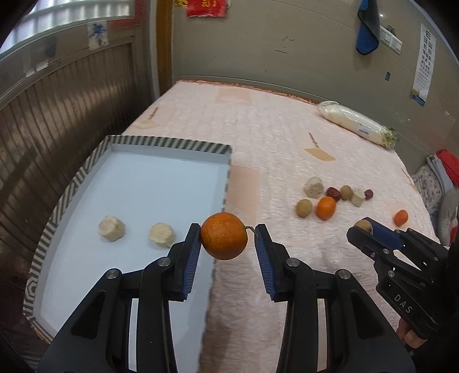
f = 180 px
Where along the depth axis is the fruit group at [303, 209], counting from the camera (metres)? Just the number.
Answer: 0.219
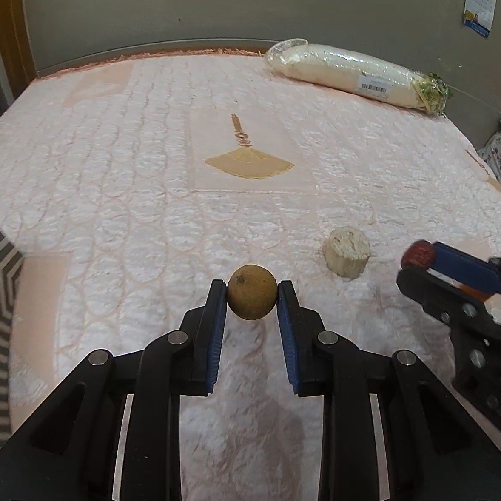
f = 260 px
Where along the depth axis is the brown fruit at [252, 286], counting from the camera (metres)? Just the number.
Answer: 0.112
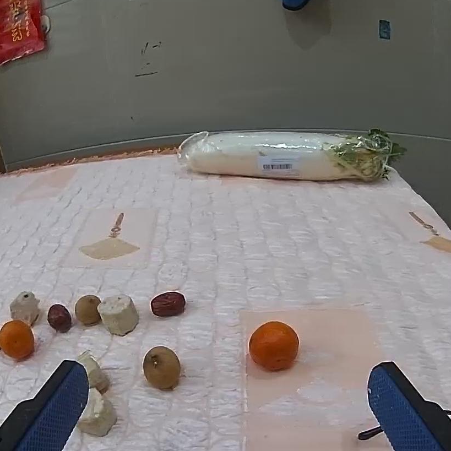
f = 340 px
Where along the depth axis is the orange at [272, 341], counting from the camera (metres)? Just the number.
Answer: 0.219
